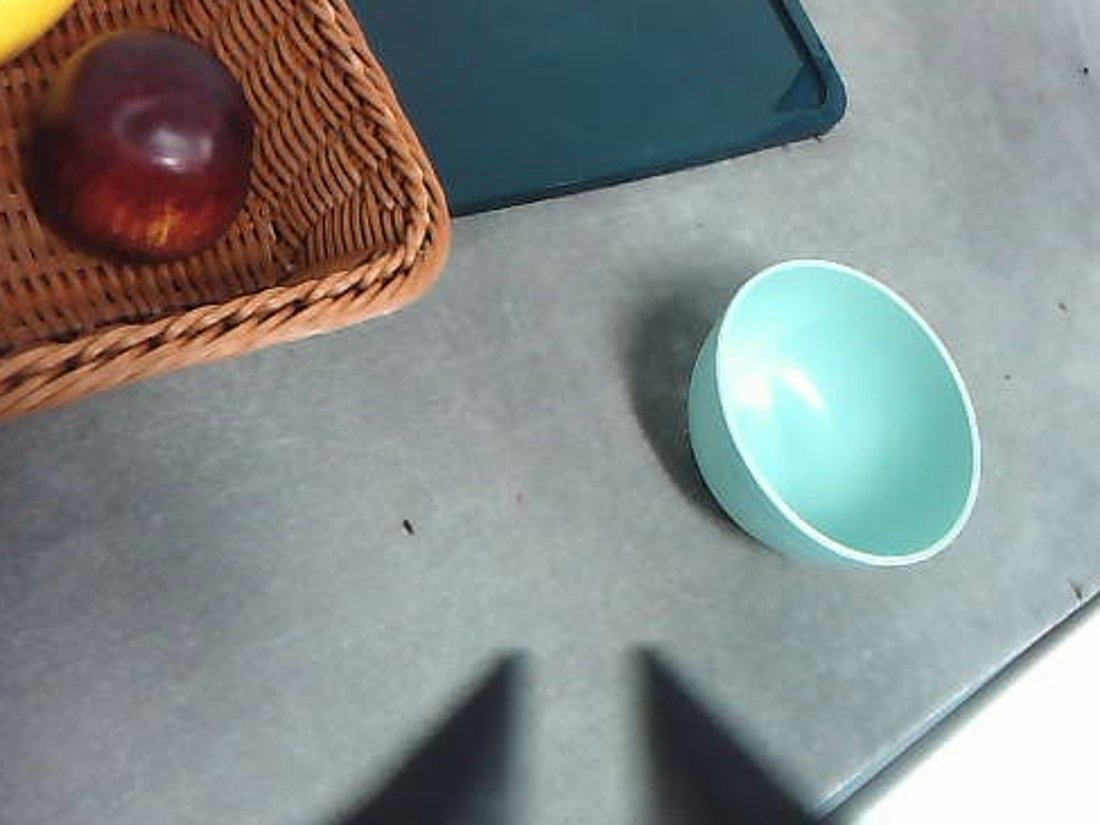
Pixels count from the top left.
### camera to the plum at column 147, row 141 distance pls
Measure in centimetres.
27.6 centimetres.

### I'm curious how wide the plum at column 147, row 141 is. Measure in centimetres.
6.0 centimetres.

